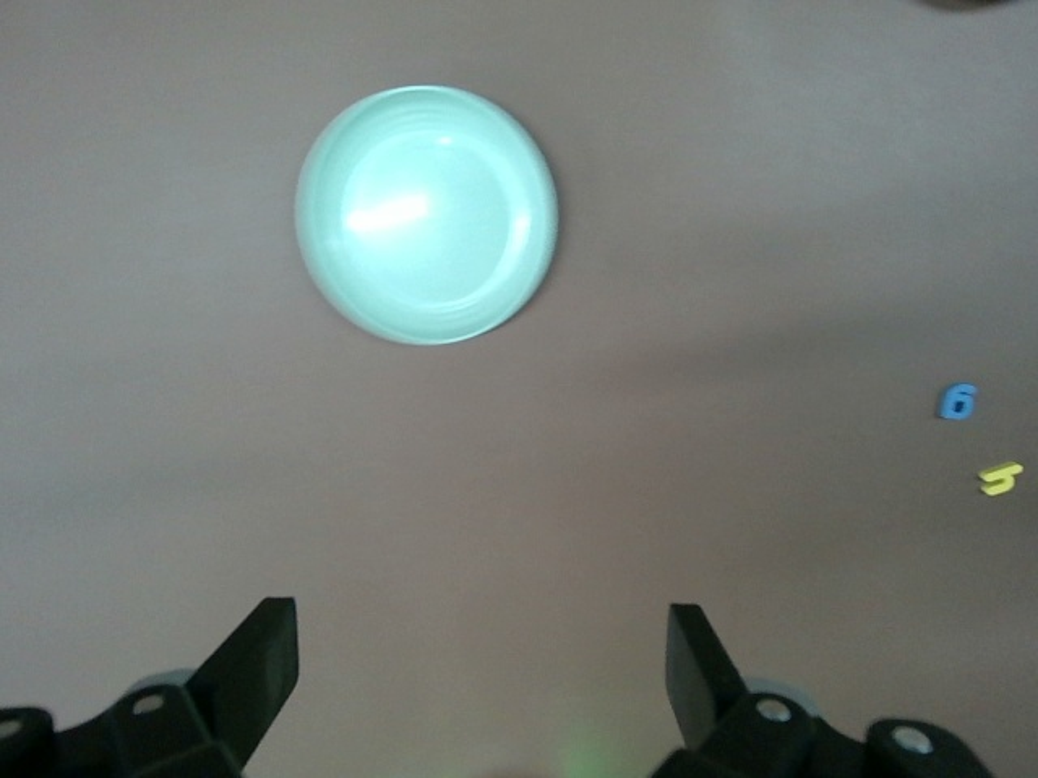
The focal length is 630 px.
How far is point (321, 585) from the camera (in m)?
0.615
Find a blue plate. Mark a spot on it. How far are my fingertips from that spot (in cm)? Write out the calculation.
Where the fingertips would meet: at (484, 633), depth ≈ 16.4 cm
Blue plate: at (427, 206), depth ≈ 51.7 cm
Ahead = object depth - fingertip depth = 51.7 - 16.4 = 35.3 cm
Right of the fingertips ≈ -6.9 cm
Down from the fingertips ≈ -21.8 cm
Total distance = sqrt(ahead^2 + right^2 + down^2) = sqrt(35.3^2 + (-6.9)^2 + (-21.8)^2) = 42.1 cm
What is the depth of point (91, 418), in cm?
56.9
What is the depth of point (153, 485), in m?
0.586
